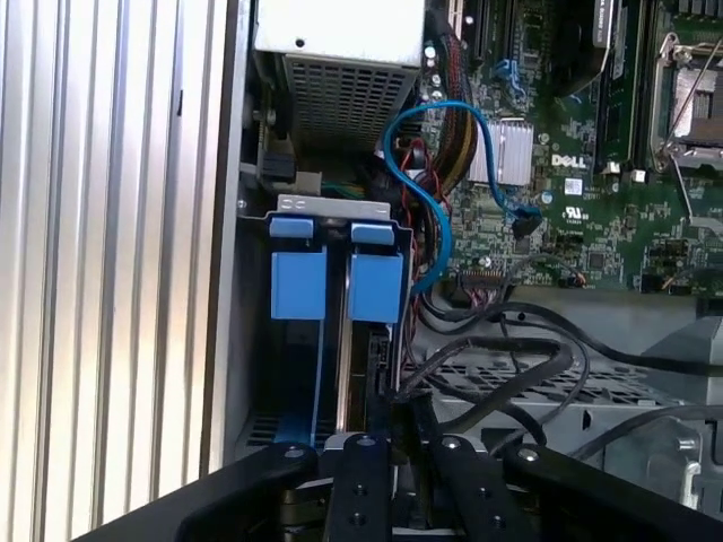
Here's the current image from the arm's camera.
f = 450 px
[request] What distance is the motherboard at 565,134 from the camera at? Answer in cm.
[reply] Around 32.2 centimeters
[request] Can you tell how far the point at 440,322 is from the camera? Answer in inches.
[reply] Around 12.9 inches
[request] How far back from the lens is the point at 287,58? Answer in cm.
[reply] Around 16.5 centimeters
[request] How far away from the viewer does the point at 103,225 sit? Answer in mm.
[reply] Around 308 millimeters
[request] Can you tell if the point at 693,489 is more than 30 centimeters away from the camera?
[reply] No
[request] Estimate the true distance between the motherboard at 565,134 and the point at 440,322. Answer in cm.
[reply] Around 16.3 centimeters
